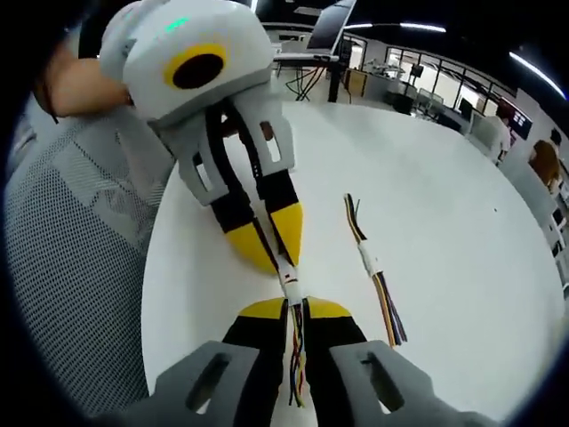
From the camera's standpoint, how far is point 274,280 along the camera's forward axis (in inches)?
5.59

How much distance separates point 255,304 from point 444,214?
0.263 metres

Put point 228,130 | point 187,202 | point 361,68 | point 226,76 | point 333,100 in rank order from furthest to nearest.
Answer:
1. point 361,68
2. point 333,100
3. point 187,202
4. point 228,130
5. point 226,76

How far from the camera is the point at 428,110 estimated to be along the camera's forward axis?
10.750ft

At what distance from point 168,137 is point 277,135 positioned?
0.246ft

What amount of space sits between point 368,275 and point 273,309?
0.093 metres

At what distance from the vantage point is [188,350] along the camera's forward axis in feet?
0.317

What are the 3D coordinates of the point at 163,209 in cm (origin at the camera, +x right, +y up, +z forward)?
(-15.1, 0.8, 18.4)

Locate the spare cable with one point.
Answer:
[370, 262]

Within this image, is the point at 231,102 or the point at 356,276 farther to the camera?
the point at 356,276

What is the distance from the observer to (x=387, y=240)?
171 mm

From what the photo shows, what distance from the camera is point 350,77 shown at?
356.1 centimetres

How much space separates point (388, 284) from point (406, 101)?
4916mm

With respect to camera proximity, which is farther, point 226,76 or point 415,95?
point 415,95

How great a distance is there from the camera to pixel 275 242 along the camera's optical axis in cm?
16.4

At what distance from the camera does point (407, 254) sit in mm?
160

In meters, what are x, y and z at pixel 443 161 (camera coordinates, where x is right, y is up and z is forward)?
(0.355, 0.129, 0.320)

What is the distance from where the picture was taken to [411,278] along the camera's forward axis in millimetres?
143
